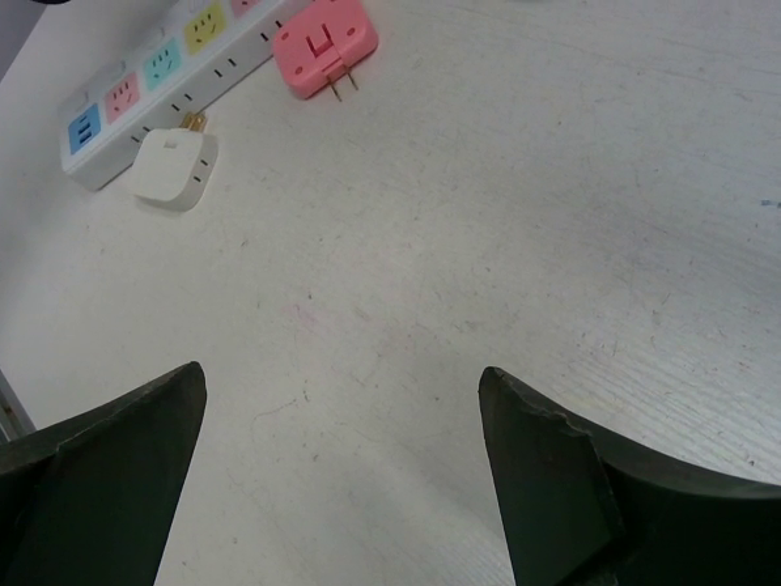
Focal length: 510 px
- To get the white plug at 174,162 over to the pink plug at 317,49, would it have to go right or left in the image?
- right
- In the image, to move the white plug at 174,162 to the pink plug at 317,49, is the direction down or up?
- up
